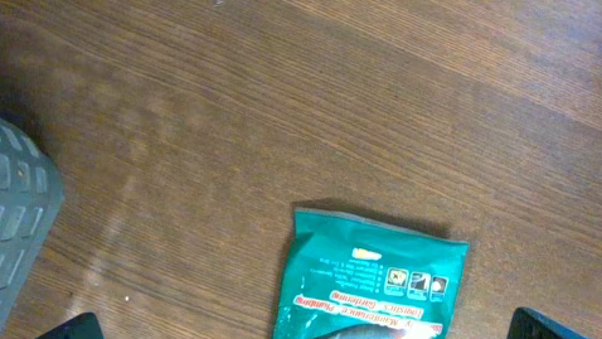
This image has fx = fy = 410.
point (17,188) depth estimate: 25.1 cm
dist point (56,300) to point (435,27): 39.0 cm
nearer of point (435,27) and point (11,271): point (11,271)
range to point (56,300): 32.1 cm
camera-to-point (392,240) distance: 31.6 cm
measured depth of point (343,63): 35.5 cm
